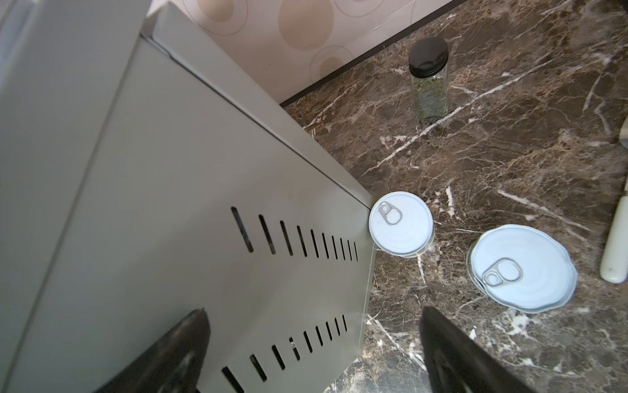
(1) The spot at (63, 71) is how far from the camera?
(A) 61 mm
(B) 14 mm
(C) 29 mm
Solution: A
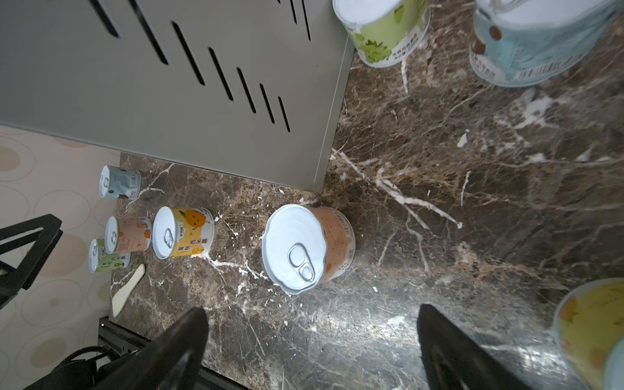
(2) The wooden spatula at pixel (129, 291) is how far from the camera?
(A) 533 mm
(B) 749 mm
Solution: A
